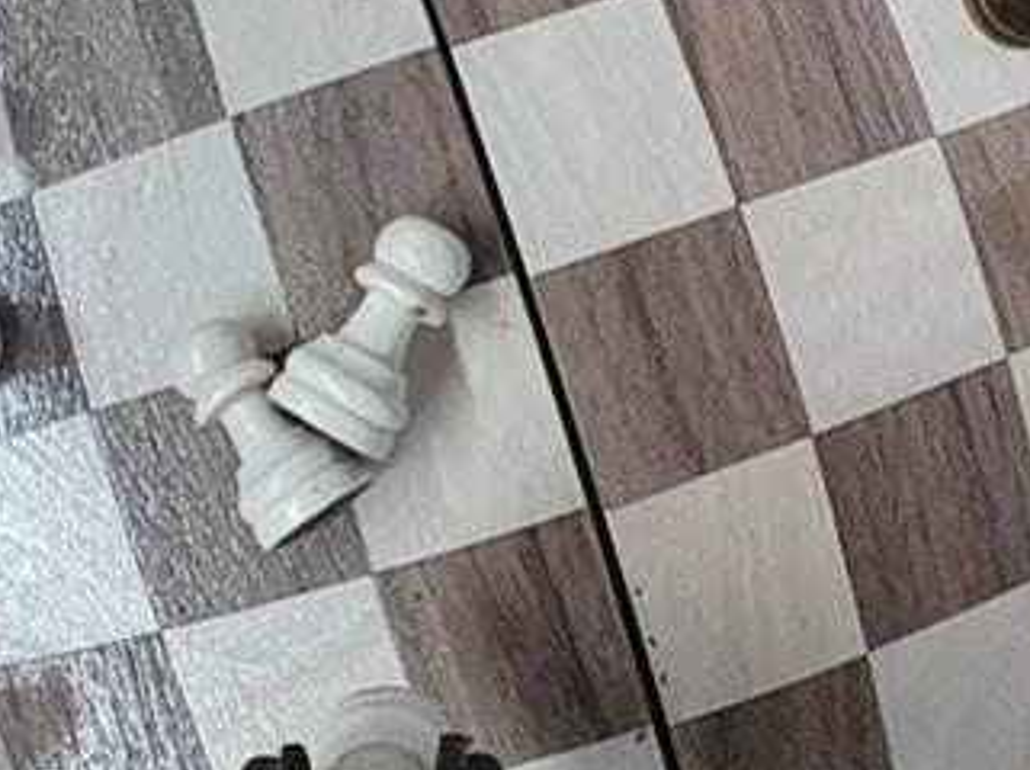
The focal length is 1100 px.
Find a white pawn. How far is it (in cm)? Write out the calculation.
Location: (341, 383)
Edges: (325, 432), (430, 223)
Apparent size = √((430 − 325)² + (432 − 223)²) = 234 px
Real size ≈ 2.7 cm
Depth = focal length × real size ÷ apparent size = 1100 × 2.7 ÷ 234 = 12.7 cm
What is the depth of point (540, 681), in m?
0.131
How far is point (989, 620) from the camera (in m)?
0.125
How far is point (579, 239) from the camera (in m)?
0.135
